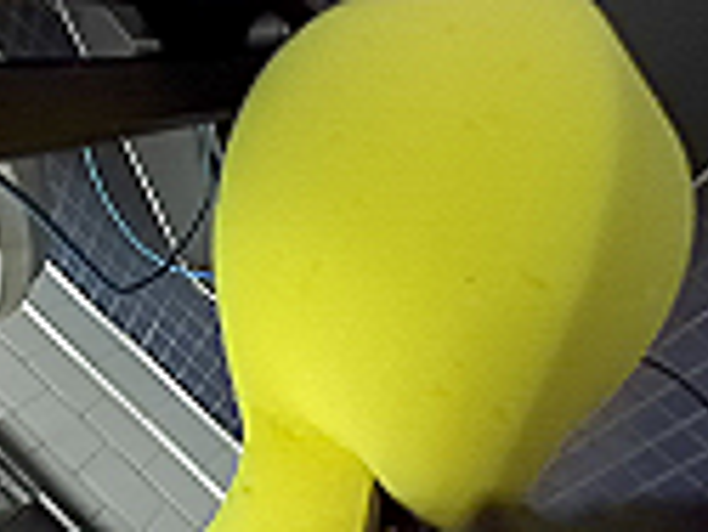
Operator: Between the spot at pixel [178, 438] and the spot at pixel [150, 116], which is further from where the shot was taken?
Robot: spot at pixel [178, 438]
Operator: Between the spot at pixel [2, 229] and the spot at pixel [19, 133], which is further from where the shot was taken?
Robot: spot at pixel [2, 229]
Operator: Between the spot at pixel [121, 444] and the spot at pixel [19, 489], which is further from where the shot was taken?
Robot: spot at pixel [121, 444]
Operator: Is the camera more than 60 cm away from the spot at pixel [76, 353]?
Robot: yes
